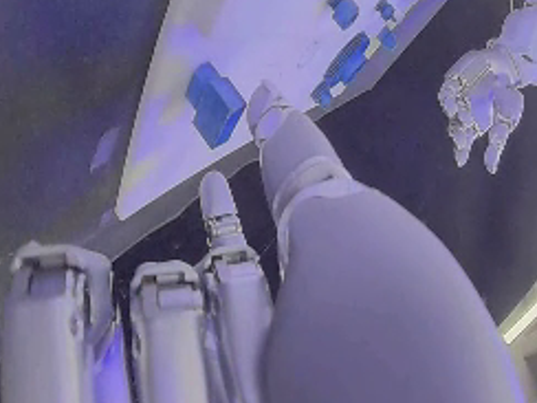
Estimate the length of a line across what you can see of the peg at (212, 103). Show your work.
True size ≈ 2.0 cm
Endpoints: (194, 117), (235, 87)
Apparent size = √((235 − 194)² + (117 − 87)²) = 51 px
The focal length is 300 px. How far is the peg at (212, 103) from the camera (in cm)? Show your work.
Distance = focal length × true size ÷ apparent size = 300 × 2.0 ÷ 51 = 11.8 cm
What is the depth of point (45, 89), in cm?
6.3
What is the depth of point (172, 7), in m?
0.082
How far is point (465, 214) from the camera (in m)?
1.085
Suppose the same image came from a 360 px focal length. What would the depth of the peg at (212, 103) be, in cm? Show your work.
Distance = focal length × true size ÷ apparent size = 360 × 2.0 ÷ 51 = 14.1 cm
